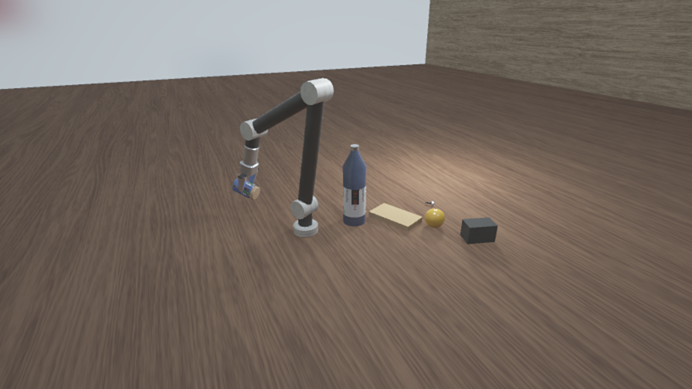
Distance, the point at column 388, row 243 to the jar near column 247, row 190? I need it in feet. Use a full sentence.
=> The 3D distance between the point at column 388, row 243 and the jar near column 247, row 190 comes to 2.0 feet.
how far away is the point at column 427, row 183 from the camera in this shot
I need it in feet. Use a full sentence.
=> Seen from the camera, the point at column 427, row 183 lies at a depth of 6.1 feet.
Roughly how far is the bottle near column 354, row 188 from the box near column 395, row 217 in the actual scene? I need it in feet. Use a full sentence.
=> The straight-line distance between the bottle near column 354, row 188 and the box near column 395, row 217 is 0.7 feet.
